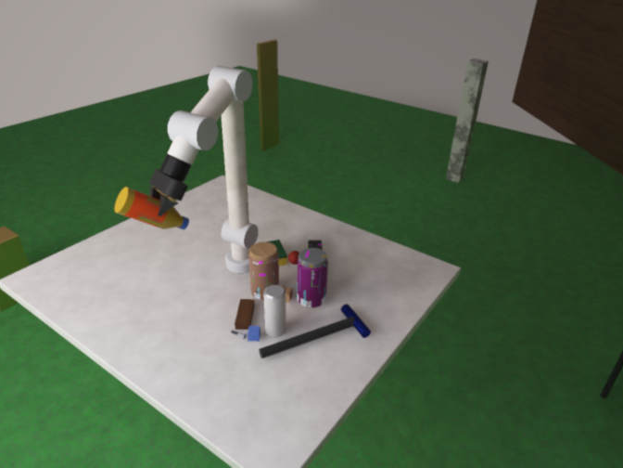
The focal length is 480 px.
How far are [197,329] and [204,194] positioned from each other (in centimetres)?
73.6

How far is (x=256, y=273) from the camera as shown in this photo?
4.263ft

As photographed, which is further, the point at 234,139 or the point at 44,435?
the point at 44,435

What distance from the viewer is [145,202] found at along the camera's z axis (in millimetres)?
1047

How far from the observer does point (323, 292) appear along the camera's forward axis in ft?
4.291

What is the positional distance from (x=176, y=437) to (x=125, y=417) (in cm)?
25.8

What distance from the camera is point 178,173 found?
41.89 inches

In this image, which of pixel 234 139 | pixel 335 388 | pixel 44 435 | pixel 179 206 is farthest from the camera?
pixel 44 435

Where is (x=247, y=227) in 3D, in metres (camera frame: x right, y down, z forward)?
(-0.181, -0.017, 1.385)

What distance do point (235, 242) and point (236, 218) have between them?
0.077 metres

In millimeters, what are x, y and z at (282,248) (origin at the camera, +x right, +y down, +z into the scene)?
(-91, 45, 1507)

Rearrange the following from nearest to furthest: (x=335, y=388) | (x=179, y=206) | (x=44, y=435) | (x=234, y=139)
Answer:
1. (x=335, y=388)
2. (x=234, y=139)
3. (x=179, y=206)
4. (x=44, y=435)

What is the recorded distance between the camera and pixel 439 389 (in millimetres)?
2241

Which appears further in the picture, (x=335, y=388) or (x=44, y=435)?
(x=44, y=435)

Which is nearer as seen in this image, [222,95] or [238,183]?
[222,95]

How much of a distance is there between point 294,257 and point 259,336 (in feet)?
1.067

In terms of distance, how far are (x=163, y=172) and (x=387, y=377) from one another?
163.1 cm

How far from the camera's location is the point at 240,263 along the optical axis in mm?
1436

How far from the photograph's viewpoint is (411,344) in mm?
2483

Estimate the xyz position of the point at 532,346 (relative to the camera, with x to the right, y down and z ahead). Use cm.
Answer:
(114.7, 58.5, 247.9)

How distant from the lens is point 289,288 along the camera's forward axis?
1.349 metres

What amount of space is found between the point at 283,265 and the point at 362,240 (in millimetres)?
297

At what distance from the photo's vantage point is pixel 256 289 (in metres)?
1.330
